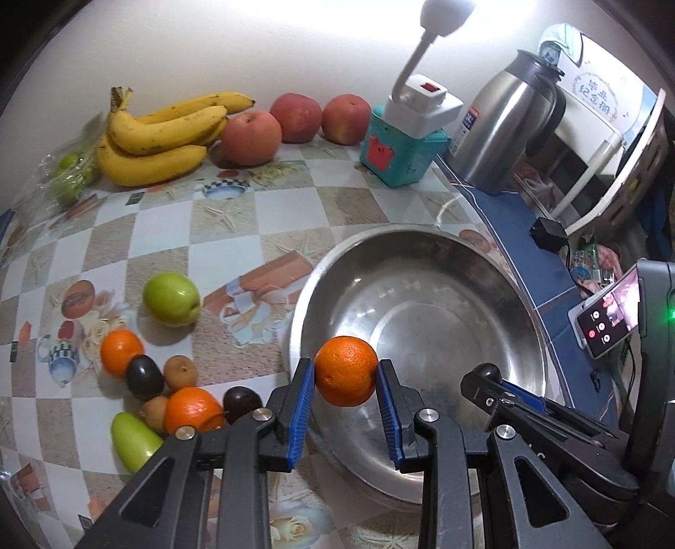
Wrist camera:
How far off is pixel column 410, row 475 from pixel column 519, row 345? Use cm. 16.7cm
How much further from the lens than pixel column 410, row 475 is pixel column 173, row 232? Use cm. 5.2cm
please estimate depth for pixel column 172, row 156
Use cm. 21.9cm
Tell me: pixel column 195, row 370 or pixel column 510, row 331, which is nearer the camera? pixel column 195, row 370
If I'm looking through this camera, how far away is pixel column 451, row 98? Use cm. 22.9cm
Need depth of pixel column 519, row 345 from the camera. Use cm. 21.7cm
